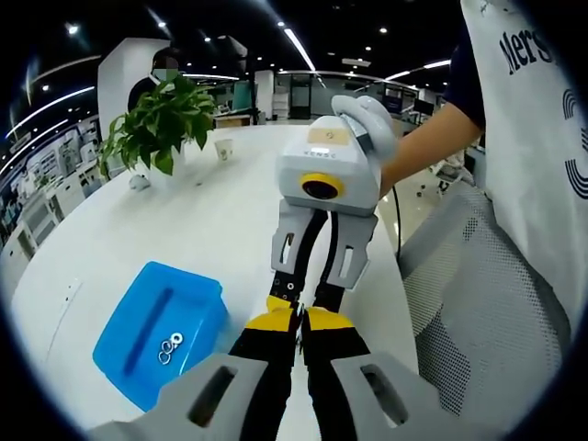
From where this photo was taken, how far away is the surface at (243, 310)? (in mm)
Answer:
It's 216 mm away.
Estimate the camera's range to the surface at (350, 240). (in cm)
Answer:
Roughly 15.2 cm.
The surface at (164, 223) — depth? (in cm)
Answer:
Its depth is about 35.5 cm.
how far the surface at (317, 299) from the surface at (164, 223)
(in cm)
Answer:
Estimated: 37.7 cm.
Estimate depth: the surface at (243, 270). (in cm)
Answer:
Its depth is about 26.9 cm.
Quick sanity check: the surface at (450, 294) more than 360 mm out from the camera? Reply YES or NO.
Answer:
NO
